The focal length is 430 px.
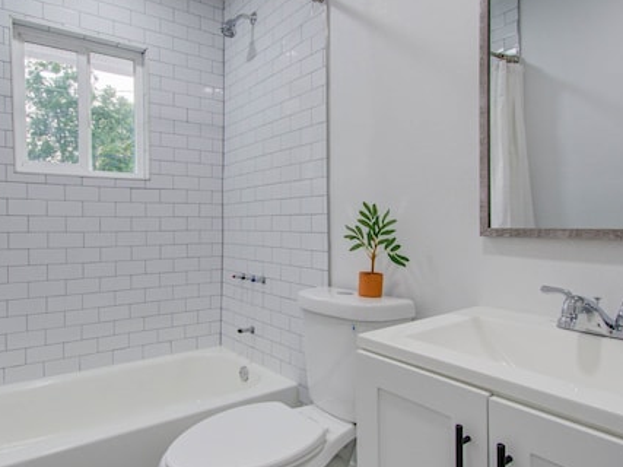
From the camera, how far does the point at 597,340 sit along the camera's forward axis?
106 cm

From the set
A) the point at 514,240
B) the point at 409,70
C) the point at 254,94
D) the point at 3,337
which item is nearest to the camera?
the point at 514,240

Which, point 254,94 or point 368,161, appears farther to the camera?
point 254,94

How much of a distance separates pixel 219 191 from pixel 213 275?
0.56 m

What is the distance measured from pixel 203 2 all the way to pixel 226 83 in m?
0.51

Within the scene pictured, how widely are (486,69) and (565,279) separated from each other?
2.23ft

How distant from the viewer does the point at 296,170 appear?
2192 millimetres

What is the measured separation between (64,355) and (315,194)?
1635 mm

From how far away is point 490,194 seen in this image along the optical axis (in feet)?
4.60

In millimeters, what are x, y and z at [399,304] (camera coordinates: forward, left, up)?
(1513, -302, -251)

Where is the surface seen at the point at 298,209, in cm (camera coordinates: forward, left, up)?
(217, 7, 12)

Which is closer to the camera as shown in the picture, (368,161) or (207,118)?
(368,161)

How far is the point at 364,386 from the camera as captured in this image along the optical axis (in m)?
1.08

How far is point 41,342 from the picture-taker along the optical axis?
2176mm

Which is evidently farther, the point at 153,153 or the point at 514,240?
the point at 153,153

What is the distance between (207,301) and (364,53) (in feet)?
5.75

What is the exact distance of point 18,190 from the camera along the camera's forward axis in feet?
6.99

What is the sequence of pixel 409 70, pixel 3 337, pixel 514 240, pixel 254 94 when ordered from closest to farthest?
pixel 514 240
pixel 409 70
pixel 3 337
pixel 254 94

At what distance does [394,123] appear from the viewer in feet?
5.69

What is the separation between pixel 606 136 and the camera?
47.1 inches

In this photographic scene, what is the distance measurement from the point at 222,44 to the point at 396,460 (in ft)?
8.79

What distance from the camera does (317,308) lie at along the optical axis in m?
1.59

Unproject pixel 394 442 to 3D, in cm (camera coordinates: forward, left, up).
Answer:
(100, -19, -50)
